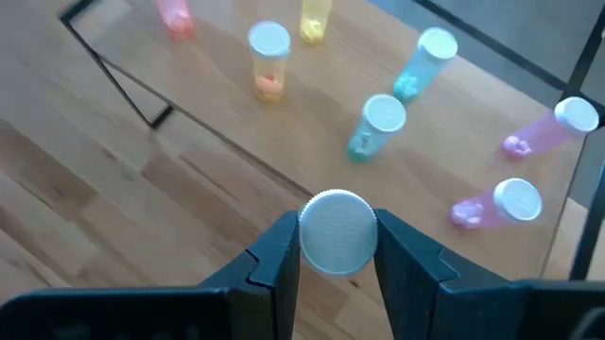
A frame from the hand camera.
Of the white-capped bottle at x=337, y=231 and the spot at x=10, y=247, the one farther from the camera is the spot at x=10, y=247.
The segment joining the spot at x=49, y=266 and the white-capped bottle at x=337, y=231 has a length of 0.377 metres.
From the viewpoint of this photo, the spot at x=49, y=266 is 0.325 metres away.
